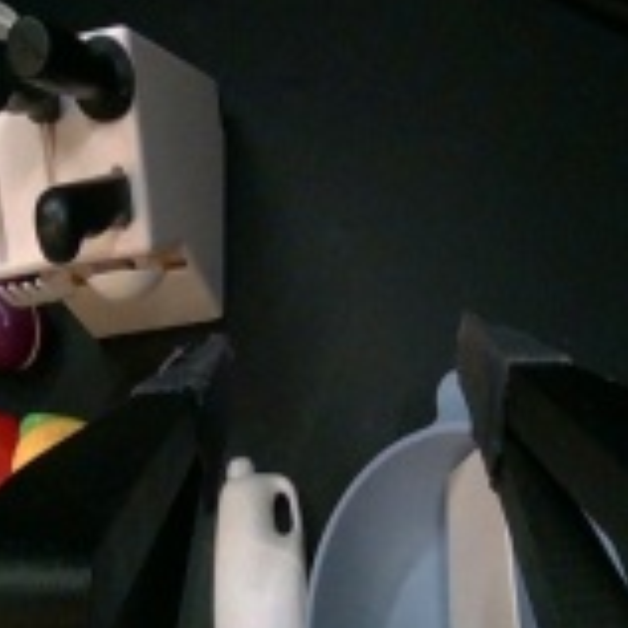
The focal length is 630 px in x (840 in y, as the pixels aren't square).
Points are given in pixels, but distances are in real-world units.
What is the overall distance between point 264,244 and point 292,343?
0.051 meters

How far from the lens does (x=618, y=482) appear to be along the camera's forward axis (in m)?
0.083

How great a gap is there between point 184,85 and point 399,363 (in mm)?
154

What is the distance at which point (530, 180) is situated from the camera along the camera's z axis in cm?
34.9

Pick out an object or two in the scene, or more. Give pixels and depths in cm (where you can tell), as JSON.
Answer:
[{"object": "knife block", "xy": [101, 172]}, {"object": "small white bottle", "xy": [268, 562], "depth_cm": 28.6}]

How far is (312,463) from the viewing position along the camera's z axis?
32.0 cm

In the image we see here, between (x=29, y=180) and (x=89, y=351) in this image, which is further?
(x=89, y=351)

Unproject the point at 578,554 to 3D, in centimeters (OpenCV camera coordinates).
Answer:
(4.7, 3.2, 11.2)

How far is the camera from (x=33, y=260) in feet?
0.802

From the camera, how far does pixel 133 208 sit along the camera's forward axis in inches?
9.52

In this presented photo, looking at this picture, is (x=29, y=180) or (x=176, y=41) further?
(x=176, y=41)

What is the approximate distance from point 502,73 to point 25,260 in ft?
0.914

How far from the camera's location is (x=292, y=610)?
10.97 inches

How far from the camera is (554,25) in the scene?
0.379 m

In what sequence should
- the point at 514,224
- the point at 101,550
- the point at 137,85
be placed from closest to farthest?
the point at 101,550 < the point at 137,85 < the point at 514,224

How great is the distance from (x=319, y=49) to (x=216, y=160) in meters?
0.094

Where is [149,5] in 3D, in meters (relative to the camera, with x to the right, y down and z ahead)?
(-0.118, -0.165, 0.438)

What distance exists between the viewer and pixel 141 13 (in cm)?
43.6
